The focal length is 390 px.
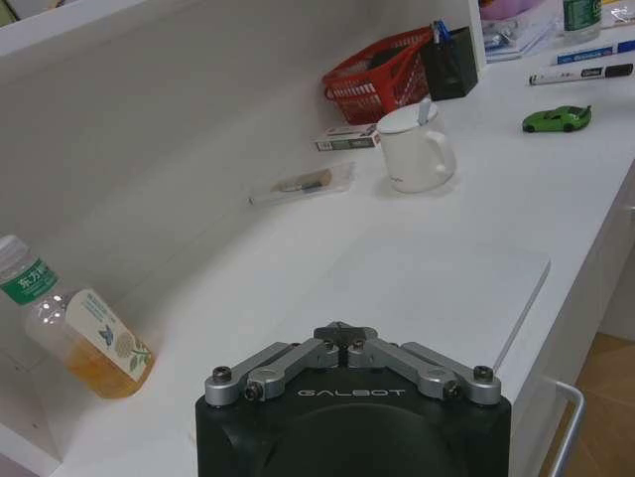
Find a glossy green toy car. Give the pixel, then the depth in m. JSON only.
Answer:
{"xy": [556, 119], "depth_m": 0.551}

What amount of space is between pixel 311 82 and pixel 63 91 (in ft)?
1.576

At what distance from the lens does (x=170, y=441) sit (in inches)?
14.43

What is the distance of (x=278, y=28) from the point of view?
775mm

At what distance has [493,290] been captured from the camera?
0.358m

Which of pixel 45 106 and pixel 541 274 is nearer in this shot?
pixel 541 274

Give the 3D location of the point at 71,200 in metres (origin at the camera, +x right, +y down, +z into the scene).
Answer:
(-0.369, -0.064, 0.584)

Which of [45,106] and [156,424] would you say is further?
[45,106]

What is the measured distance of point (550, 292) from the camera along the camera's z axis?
34.3 cm

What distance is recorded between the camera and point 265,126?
2.599 feet

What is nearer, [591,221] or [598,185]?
[591,221]

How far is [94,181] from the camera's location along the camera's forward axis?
1.974 feet

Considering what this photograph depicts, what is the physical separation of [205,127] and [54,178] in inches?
10.07

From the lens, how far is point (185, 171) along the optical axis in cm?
69.3

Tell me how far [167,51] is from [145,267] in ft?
1.181

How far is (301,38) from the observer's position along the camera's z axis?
82.0cm

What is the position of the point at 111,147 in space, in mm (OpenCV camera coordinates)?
(-323, -148, 609)

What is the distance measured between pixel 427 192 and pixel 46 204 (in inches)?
21.49
